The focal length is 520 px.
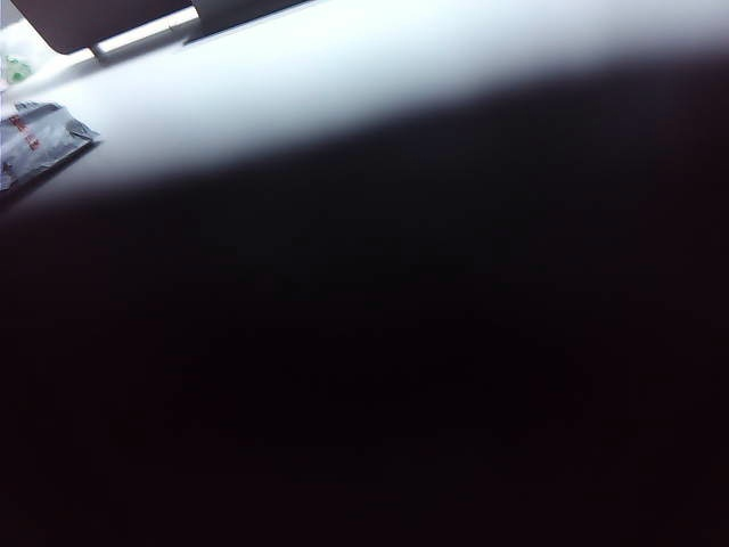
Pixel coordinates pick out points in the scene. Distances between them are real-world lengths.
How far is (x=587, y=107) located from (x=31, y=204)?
60.4 cm

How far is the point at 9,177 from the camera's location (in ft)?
2.266

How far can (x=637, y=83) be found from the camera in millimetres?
382

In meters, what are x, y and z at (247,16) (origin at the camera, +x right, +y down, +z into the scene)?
(-0.194, -0.401, 0.817)

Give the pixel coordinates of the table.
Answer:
(343, 80)

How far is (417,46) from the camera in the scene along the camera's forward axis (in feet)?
1.801

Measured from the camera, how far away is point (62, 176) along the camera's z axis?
2.100ft

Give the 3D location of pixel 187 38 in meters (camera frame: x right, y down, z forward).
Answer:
(-0.301, -0.383, 0.853)

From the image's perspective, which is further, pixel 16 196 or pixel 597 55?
pixel 16 196

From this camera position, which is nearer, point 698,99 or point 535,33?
point 698,99

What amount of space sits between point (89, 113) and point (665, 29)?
0.740 meters

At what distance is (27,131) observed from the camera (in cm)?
79.9

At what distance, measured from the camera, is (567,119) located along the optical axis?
382 mm

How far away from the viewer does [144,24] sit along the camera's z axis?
0.921 meters

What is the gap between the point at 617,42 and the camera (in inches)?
16.81

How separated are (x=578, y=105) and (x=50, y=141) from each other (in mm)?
707

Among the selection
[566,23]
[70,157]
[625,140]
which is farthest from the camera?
[70,157]

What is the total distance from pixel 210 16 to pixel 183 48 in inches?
4.32

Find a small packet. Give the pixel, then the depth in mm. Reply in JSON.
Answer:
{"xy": [40, 137], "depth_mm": 766}
